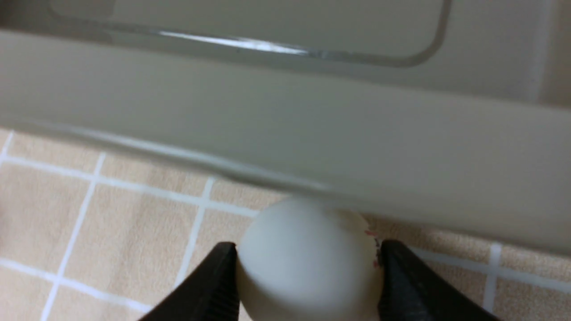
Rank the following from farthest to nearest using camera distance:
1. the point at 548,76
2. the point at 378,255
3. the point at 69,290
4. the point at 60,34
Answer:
the point at 60,34, the point at 69,290, the point at 548,76, the point at 378,255

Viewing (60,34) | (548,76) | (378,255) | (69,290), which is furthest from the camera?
(60,34)

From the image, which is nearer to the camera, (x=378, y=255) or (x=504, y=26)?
(x=378, y=255)

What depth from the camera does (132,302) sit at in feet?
0.469

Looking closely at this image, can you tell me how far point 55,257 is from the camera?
155 mm

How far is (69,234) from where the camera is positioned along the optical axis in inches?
6.16

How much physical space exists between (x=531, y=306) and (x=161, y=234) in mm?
122

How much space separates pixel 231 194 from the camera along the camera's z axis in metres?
0.147

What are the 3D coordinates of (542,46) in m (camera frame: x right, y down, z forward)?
(0.081, -0.040, 0.132)

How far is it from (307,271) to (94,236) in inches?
3.84

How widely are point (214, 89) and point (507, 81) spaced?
0.114m

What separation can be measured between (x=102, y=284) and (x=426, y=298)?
0.116 metres

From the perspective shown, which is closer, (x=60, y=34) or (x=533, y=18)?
(x=533, y=18)

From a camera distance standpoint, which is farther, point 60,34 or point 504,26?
point 60,34

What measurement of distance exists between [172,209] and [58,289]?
51mm

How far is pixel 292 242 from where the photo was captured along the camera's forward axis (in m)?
0.099

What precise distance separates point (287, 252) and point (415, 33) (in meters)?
0.094

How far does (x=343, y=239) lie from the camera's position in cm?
9.8

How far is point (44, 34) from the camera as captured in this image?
186mm

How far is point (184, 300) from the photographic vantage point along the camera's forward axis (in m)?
0.084

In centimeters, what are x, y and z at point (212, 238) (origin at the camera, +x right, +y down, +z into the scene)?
(-2.9, 2.5, 14.4)

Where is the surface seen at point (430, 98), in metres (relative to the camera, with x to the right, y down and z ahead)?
(0.015, -0.008, 0.045)

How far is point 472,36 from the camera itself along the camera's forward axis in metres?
0.140
